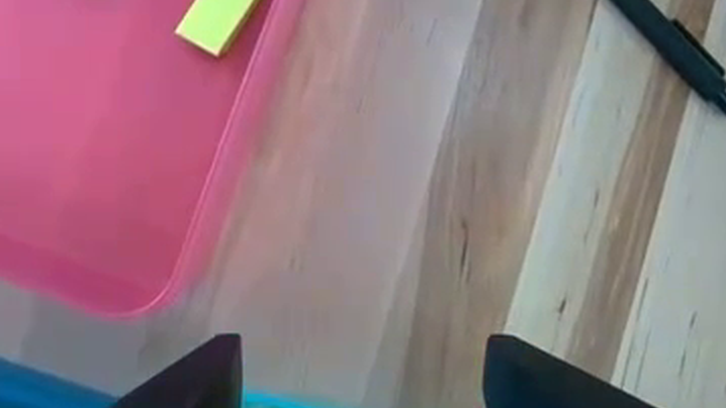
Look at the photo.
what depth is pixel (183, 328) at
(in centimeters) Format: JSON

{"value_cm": 25.1}

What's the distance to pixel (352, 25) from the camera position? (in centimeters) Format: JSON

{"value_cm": 27.2}

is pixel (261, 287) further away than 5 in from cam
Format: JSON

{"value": true}

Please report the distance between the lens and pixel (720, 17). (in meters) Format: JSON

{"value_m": 0.277}

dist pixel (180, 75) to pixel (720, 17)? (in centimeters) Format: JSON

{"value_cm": 21.7}

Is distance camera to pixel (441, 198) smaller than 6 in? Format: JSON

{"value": false}

